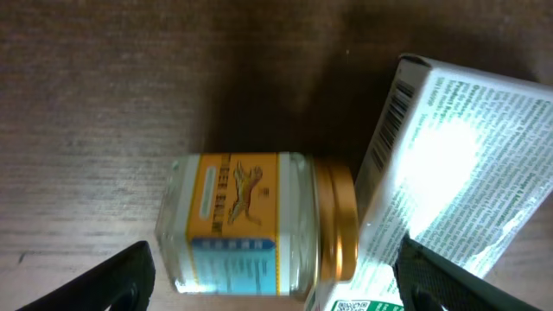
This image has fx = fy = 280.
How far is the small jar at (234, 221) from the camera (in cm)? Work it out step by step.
True size: about 5.3 cm
Edges: (158, 218), (358, 228)
Size in the image = sqrt((358 - 158)^2 + (228 - 218)^2) = 200 px
Distance = focal length * true size / size in the image = 280 * 5.3 / 200 = 7.4 cm
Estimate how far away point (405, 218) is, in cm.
8.4
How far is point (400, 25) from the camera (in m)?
0.083
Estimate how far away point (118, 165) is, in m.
0.106
